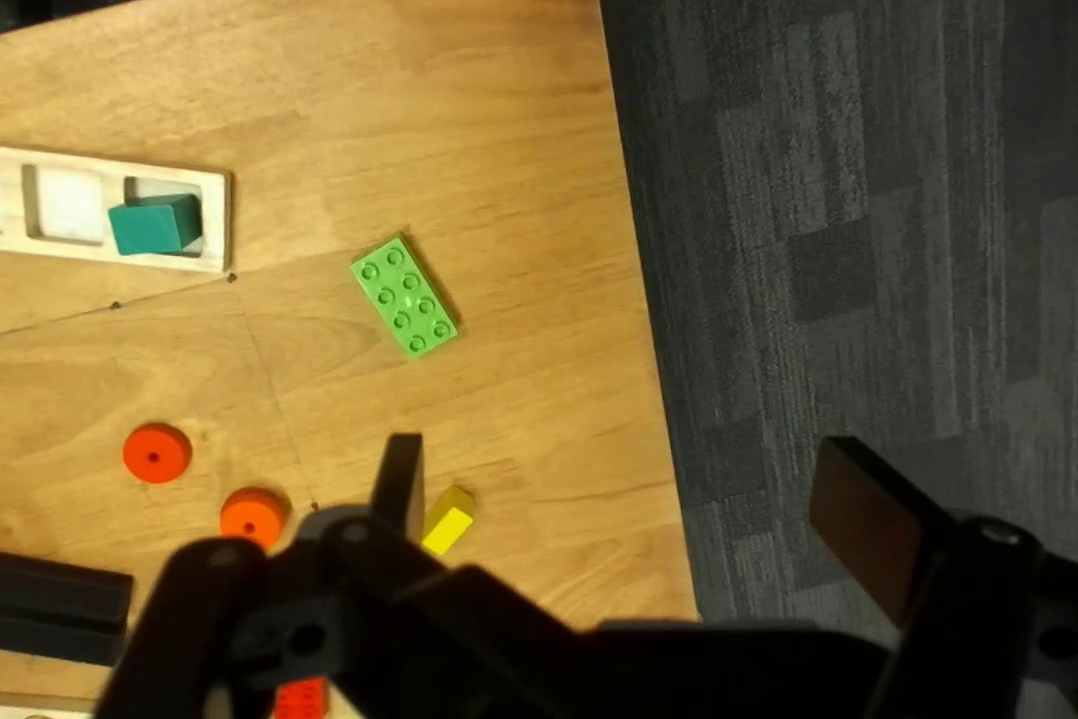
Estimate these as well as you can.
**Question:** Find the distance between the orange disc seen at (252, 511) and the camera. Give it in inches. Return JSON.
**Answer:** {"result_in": 17.4}

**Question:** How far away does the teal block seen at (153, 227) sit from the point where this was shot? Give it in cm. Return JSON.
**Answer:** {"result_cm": 36.6}

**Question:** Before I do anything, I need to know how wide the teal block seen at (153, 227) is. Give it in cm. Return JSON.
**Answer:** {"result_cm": 2.9}

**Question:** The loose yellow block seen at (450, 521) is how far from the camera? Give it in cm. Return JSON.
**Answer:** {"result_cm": 44.5}

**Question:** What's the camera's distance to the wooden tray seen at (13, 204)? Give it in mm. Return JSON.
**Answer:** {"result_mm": 383}

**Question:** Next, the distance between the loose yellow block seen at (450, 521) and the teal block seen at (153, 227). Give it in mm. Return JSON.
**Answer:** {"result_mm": 233}

